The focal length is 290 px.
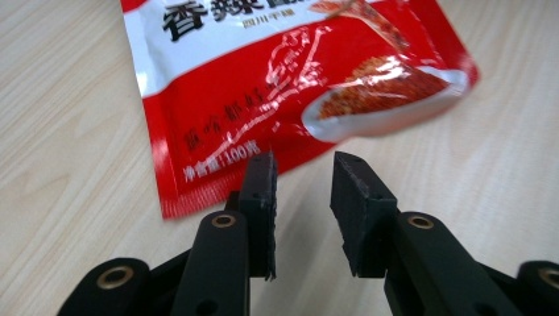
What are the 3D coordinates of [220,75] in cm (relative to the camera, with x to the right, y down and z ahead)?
(-2.9, -4.0, 14.0)

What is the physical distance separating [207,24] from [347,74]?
0.079m

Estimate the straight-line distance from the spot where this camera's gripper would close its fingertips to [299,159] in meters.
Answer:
0.027

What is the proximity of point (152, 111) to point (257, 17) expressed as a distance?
74 mm

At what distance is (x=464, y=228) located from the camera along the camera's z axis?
0.123m

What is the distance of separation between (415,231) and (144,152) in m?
0.135

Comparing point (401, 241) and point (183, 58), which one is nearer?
point (401, 241)

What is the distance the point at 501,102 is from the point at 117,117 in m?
0.205

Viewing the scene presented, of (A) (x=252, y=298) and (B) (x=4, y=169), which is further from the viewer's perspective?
(B) (x=4, y=169)

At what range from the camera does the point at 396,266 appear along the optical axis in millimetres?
71

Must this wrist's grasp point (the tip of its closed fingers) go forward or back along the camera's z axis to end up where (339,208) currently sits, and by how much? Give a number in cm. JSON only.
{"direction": "back", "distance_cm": 1.9}

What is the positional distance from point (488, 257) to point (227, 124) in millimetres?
126

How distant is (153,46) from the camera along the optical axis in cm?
16.1

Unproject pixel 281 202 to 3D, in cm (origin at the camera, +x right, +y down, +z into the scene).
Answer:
(0.1, 2.1, 13.4)

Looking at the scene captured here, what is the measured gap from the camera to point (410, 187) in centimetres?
13.2

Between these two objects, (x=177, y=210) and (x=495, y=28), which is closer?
(x=177, y=210)

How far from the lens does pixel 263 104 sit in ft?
0.432

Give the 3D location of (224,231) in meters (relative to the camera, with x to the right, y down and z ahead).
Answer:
(-0.013, 0.017, 0.067)

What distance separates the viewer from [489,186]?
0.424ft

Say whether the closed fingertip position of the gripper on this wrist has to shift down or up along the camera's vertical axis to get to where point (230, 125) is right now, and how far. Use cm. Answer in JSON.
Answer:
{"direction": "up", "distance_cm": 2.3}

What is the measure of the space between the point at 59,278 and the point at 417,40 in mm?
202

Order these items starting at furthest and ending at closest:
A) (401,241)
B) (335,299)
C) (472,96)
(472,96)
(335,299)
(401,241)

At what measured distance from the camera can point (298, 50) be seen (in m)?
0.136

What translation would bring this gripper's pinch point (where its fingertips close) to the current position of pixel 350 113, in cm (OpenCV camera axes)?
(2.3, -2.8, 1.8)

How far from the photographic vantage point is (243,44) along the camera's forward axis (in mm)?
142

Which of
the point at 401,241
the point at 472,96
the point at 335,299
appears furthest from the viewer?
the point at 472,96

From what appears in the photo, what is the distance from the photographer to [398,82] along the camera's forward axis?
5.12 inches
